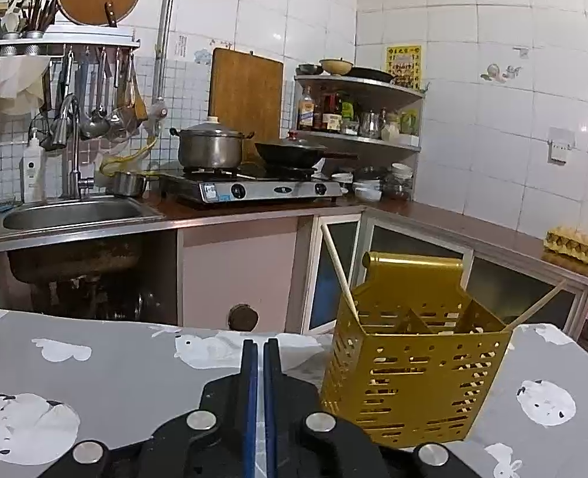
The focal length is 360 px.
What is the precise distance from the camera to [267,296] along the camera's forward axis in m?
1.442

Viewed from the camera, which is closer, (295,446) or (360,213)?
(295,446)

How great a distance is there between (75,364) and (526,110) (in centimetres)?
201.3

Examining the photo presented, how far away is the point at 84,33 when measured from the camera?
105.4 centimetres

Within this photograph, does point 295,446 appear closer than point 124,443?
Yes

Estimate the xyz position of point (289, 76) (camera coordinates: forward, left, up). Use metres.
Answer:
(1.880, 0.007, 0.906)

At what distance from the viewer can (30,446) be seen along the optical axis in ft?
0.679

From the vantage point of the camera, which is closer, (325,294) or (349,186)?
(325,294)

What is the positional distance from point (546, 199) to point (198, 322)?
1704 millimetres

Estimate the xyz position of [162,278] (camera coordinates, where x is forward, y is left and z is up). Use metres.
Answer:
(1.133, 0.431, -0.127)

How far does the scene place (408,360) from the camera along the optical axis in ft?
0.860

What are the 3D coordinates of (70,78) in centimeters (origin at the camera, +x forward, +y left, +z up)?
(108.0, 82.4, 62.8)

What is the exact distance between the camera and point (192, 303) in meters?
1.174

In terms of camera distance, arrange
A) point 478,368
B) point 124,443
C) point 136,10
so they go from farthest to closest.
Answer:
point 136,10 → point 478,368 → point 124,443

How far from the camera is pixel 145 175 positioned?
138.5cm

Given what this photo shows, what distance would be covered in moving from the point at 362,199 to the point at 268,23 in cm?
106.1

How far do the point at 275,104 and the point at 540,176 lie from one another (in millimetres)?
1425

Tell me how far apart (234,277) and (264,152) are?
58.4cm

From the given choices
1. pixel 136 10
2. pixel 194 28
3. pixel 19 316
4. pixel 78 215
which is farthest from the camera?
pixel 194 28

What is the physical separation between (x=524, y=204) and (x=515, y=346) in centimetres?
141.3

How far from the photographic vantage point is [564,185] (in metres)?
1.398

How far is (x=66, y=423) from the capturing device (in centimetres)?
24.7

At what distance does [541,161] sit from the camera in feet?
4.835
